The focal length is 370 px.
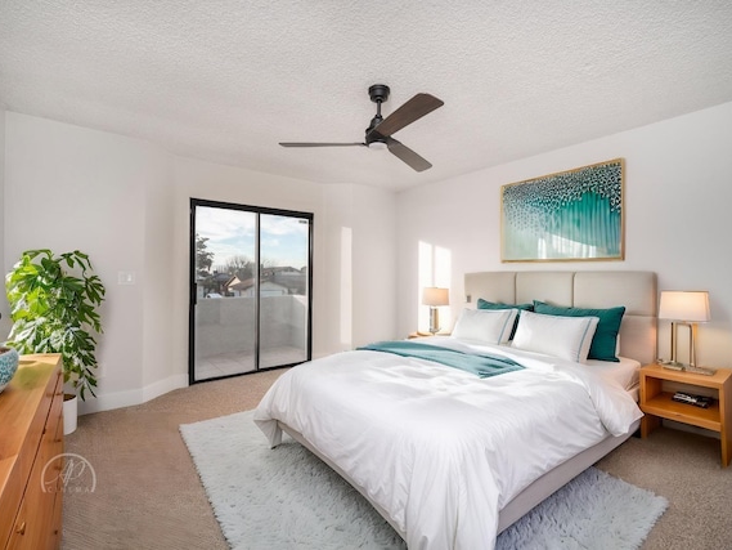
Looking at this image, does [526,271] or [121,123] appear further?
[526,271]

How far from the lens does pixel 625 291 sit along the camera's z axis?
3.12 m

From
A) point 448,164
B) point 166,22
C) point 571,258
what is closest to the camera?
point 166,22

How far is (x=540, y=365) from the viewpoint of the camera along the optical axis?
2.53 m

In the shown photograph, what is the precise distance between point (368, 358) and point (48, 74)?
2859mm

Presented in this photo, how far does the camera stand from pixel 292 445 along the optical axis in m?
2.76

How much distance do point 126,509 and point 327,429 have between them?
117 centimetres

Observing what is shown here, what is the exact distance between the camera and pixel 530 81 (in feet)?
8.06

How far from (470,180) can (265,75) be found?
9.41 ft

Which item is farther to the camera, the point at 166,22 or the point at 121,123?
the point at 121,123

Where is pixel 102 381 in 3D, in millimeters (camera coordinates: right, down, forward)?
(-2411, 978, 3477)

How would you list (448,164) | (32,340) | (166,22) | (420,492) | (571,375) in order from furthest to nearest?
(448,164) → (32,340) → (571,375) → (166,22) → (420,492)

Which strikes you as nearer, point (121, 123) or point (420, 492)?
point (420, 492)

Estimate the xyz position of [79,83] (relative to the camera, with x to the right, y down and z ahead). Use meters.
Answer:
(-1.96, -1.31, 2.60)

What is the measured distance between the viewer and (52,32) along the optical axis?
2.07 metres

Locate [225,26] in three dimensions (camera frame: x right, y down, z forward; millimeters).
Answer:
(-736, -1306, 1983)

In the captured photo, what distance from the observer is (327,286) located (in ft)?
17.2

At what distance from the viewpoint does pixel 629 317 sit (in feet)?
10.2

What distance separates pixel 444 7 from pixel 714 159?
2.50 metres

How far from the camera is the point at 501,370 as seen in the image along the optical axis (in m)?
2.45

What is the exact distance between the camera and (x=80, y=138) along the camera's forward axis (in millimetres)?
3363

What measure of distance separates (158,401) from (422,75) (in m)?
3.71

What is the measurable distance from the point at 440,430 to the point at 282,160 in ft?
11.5
